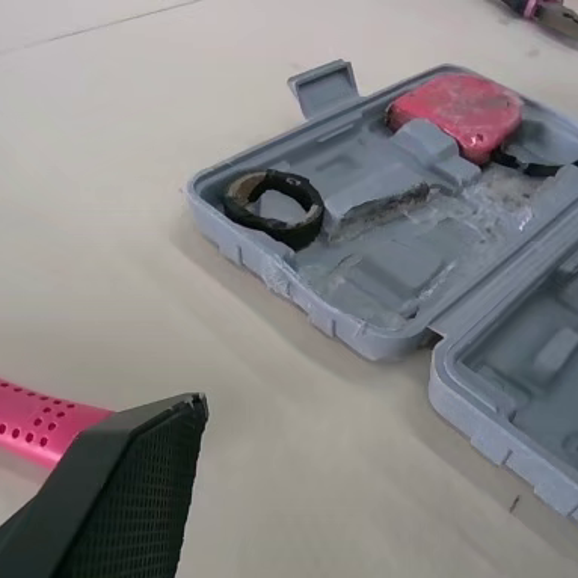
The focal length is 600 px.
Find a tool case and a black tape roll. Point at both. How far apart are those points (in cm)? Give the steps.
Tool case: at (551, 290), depth ≈ 24.2 cm
Black tape roll: at (246, 189), depth ≈ 25.7 cm
Offset in the image plane ≈ 13.5 cm
Depth offset = 25.7 - 24.2 = 1.5 cm
Straight-line distance = √(offset in the image plane² + depth offset²) = √(13.5² + 1.5²) = 13.6 cm
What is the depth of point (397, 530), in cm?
18.3
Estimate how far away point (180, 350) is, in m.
0.216
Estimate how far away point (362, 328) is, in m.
0.206
